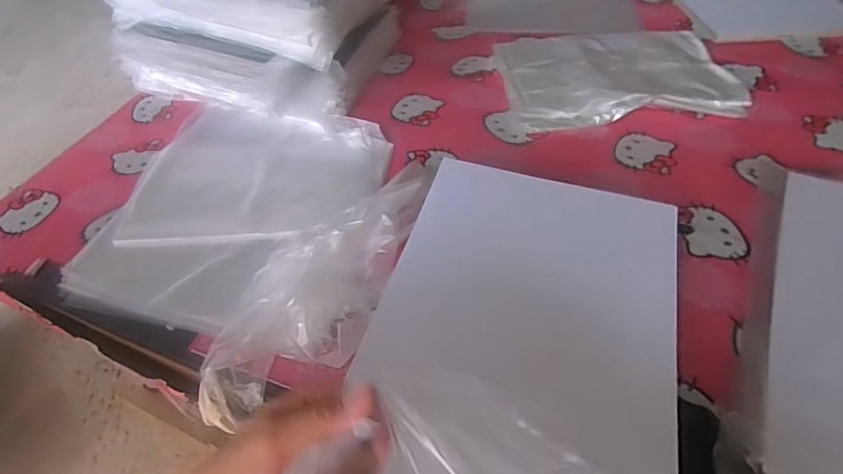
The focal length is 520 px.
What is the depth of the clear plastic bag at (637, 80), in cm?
80.4
